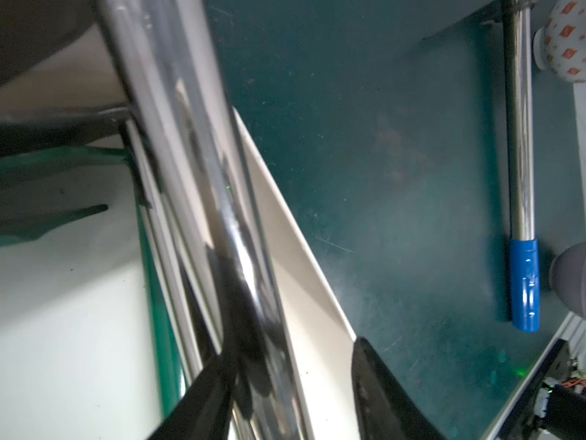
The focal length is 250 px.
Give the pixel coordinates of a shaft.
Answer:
[214, 190]

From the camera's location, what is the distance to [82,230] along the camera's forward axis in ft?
0.393

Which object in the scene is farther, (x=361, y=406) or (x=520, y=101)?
(x=520, y=101)

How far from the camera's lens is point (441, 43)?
0.751 feet

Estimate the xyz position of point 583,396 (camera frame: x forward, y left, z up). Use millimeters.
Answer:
(335, -394, -224)

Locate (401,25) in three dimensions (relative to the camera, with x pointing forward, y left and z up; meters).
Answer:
(0.206, -0.094, 0.157)

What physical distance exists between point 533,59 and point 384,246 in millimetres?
334

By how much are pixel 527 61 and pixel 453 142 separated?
0.367 feet

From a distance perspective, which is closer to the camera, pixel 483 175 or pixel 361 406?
pixel 361 406

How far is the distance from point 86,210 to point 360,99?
7.44 inches

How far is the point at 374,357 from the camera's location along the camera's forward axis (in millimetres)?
82

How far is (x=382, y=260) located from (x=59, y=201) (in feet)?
0.701

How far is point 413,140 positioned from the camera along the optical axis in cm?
22.0

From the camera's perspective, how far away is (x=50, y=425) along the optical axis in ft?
0.391

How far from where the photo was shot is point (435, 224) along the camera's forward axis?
0.240 m

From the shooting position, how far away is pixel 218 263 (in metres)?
0.065

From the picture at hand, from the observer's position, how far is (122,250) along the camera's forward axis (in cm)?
12.8

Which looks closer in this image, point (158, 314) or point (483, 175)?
point (158, 314)
